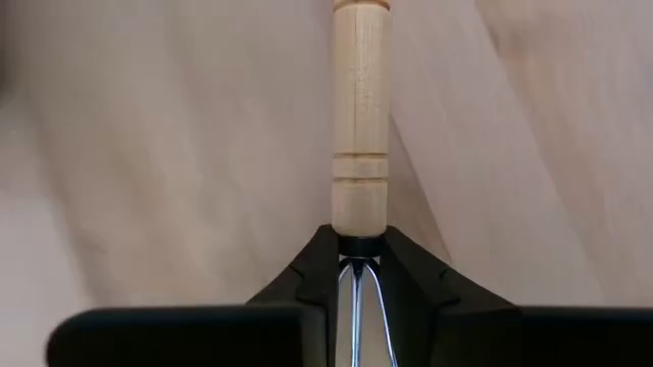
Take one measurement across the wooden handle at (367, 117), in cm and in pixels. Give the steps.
Physical span: about 1.5 cm
Opposite edges: (334, 117), (388, 118)
Span in pixels = sqrt((388 - 334)^2 + (118 - 117)^2) = 54 px
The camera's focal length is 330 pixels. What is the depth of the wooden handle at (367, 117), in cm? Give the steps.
Depth = focal length * physical span / span in pixels = 330 * 1.5 / 54 = 9.2 cm
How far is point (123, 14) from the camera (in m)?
0.131
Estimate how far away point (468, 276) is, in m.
0.118
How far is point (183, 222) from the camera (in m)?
0.127
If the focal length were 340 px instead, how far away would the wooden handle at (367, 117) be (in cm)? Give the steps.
Depth = focal length * physical span / span in pixels = 340 * 1.5 / 54 = 9.4 cm
